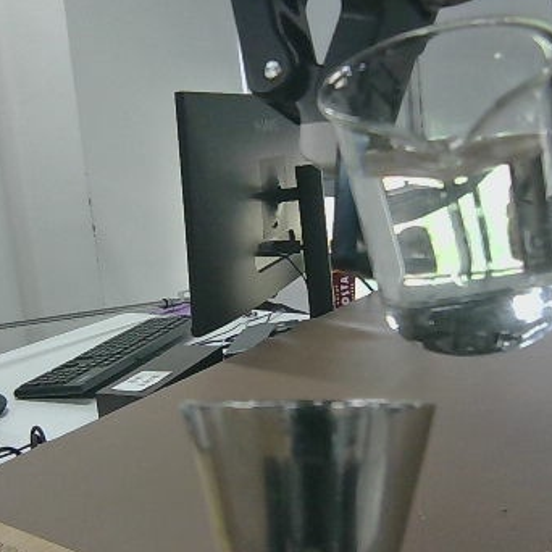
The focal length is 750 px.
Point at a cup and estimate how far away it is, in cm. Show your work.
Pixel: (444, 113)
Endpoints: (438, 24), (450, 352)
Span in pixels = sqrt((450 - 438)^2 + (352 - 24)^2) = 328 px
Physical span ≈ 7.2 cm
Distance from the camera = focal length * physical span / span in pixels = 750 * 7.2 / 328 = 16.5 cm
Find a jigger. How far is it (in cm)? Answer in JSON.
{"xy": [307, 480], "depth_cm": 12.6}
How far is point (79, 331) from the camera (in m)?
1.674
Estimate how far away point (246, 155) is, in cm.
111.3
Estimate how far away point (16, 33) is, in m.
2.438
